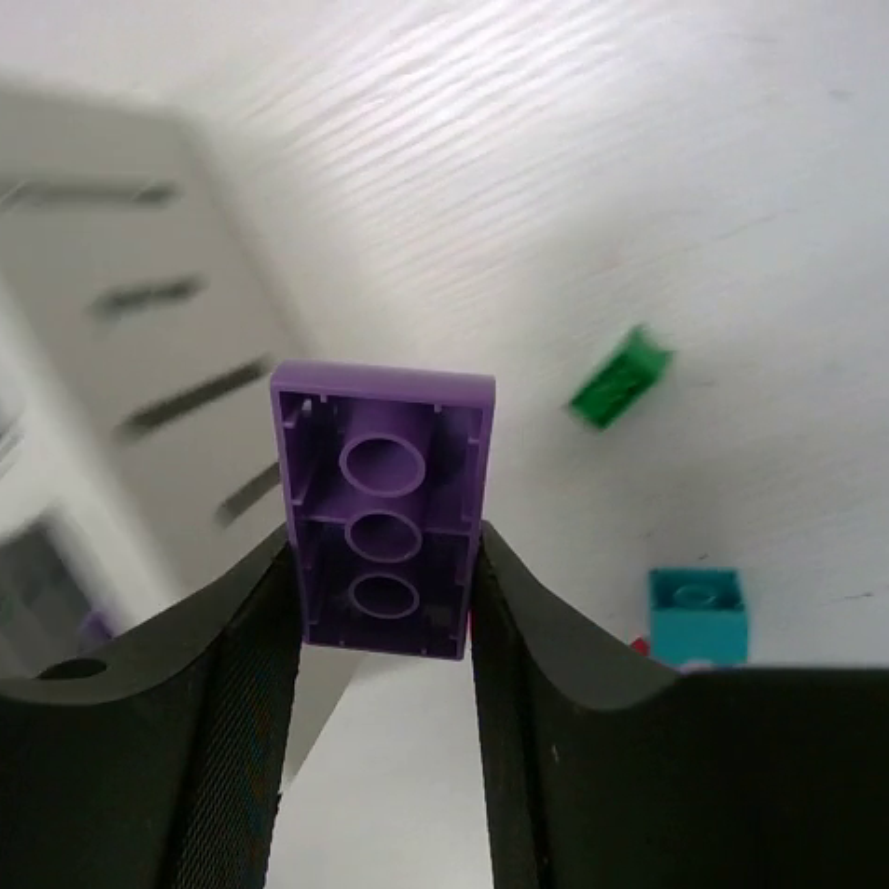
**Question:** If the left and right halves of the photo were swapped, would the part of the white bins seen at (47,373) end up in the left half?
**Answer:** no

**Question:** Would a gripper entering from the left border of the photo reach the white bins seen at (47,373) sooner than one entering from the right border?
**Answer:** yes

